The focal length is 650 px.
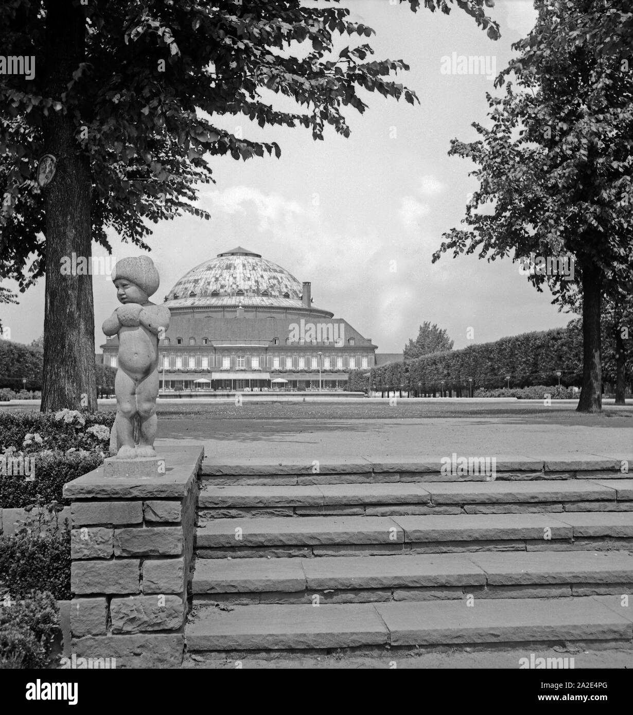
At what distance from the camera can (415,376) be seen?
71.8 meters

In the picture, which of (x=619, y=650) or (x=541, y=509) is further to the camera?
(x=541, y=509)

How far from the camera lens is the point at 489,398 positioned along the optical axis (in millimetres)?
48281

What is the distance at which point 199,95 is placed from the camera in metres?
9.70

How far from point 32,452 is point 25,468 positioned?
917 millimetres

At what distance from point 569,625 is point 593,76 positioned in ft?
58.4

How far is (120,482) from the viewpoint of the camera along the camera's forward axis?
15.4 ft

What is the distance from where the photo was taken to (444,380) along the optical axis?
6325cm

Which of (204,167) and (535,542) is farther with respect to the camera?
(204,167)

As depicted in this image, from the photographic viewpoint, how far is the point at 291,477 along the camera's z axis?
6.64 metres

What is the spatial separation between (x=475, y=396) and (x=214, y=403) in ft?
74.8

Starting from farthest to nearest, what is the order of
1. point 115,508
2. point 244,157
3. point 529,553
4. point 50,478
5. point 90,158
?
point 90,158 → point 244,157 → point 50,478 → point 529,553 → point 115,508

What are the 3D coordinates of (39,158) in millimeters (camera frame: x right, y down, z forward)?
(-4643, -3332, 10852)

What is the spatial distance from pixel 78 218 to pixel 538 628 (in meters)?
9.37

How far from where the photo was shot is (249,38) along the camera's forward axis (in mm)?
9367

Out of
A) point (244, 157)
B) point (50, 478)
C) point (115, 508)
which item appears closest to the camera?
point (115, 508)

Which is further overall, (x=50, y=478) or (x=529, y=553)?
(x=50, y=478)

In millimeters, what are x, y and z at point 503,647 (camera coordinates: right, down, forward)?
(1365, 2120, 4727)

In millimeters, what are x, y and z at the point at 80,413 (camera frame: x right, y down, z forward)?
(-3378, 799, 9273)

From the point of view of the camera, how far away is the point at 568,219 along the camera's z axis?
62.0 ft

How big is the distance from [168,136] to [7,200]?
4336 mm

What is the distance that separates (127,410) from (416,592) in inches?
107

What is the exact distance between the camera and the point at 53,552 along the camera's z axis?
18.3 ft
